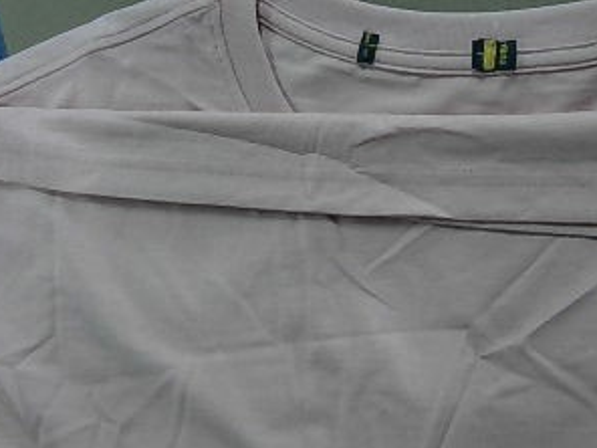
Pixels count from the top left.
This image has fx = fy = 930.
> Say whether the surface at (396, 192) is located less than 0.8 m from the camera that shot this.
Yes
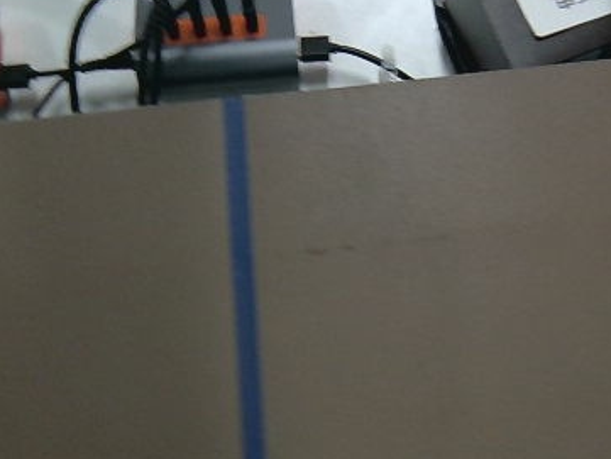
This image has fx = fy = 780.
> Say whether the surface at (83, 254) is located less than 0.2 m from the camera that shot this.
No
